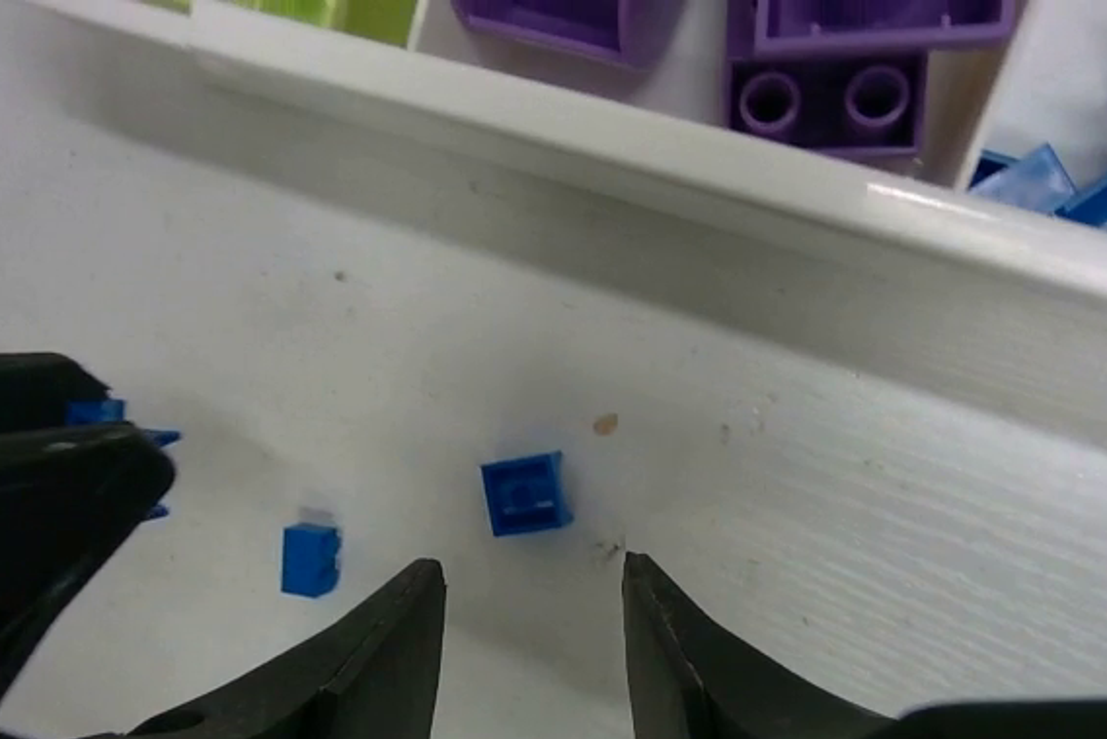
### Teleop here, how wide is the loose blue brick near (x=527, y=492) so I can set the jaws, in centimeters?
1.7 cm.

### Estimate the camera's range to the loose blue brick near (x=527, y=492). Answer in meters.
0.161 m.

